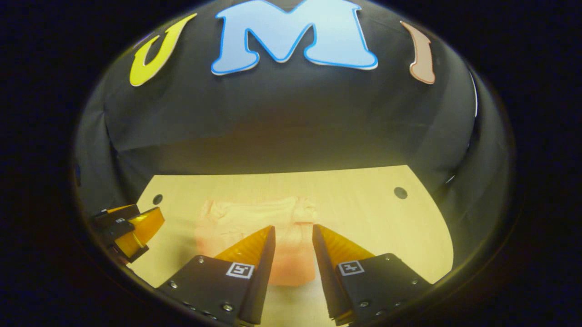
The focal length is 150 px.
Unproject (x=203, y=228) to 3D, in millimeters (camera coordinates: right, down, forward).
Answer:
(-265, 211, 344)

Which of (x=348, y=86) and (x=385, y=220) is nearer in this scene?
(x=348, y=86)

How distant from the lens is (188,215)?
37.6cm

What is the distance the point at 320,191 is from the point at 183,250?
501mm

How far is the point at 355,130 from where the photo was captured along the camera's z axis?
368 mm

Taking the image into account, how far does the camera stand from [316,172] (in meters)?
0.560

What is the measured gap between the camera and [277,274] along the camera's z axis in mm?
249

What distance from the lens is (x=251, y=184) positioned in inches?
20.12

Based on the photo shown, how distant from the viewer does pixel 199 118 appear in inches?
12.31

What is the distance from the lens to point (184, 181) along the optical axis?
0.510 metres

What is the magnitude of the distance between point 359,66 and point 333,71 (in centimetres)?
6.8

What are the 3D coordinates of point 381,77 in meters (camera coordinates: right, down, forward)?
(0.221, -0.249, 0.240)

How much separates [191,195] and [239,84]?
1.531 feet

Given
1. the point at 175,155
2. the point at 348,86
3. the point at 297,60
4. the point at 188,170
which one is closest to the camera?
the point at 297,60

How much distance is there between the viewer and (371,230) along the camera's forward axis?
0.334 meters

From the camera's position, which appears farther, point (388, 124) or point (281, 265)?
point (388, 124)

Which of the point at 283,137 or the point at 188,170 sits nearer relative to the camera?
the point at 283,137

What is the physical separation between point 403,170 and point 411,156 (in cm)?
9.9

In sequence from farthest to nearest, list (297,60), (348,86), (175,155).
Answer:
(175,155)
(348,86)
(297,60)

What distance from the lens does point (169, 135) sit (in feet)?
1.095

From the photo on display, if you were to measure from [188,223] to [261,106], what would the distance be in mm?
455

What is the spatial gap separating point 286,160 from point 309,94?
0.237 meters

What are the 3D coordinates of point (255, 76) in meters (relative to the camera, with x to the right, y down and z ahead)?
(-0.079, -0.223, 0.249)
